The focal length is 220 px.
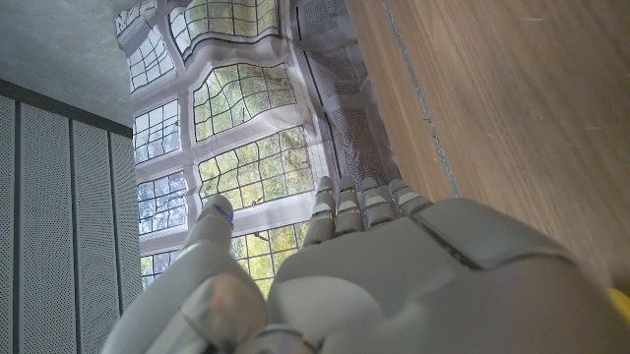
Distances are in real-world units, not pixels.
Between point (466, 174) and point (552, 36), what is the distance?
15.0cm

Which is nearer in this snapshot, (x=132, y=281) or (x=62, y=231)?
(x=62, y=231)

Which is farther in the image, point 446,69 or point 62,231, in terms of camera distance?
point 62,231

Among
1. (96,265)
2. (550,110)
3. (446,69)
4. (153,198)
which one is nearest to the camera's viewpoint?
(550,110)

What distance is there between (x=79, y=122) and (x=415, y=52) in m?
1.788

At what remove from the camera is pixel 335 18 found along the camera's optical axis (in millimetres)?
672

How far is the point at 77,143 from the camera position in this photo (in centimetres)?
123.7

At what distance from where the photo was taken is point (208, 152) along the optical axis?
648 mm

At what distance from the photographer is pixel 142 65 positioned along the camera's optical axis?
816 mm

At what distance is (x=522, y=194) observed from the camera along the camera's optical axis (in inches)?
7.06

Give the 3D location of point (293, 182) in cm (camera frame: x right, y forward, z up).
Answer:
(-4.1, 54.7, 0.1)

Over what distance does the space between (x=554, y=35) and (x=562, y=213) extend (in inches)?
4.11

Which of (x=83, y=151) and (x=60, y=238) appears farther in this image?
(x=83, y=151)

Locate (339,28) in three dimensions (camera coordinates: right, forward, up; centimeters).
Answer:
(8.8, 66.5, 43.3)

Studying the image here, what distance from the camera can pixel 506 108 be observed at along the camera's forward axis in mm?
172

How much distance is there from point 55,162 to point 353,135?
59.83 inches

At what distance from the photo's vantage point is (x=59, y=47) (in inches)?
37.39

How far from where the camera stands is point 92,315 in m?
1.081

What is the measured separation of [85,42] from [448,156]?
1.443 metres

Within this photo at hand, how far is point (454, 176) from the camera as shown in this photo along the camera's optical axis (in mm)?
283

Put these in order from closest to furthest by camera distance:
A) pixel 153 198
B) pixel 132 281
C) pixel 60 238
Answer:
pixel 153 198 → pixel 60 238 → pixel 132 281

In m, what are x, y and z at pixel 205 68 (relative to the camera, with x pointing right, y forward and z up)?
(-0.310, 0.647, 0.311)

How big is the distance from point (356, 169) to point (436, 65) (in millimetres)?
302
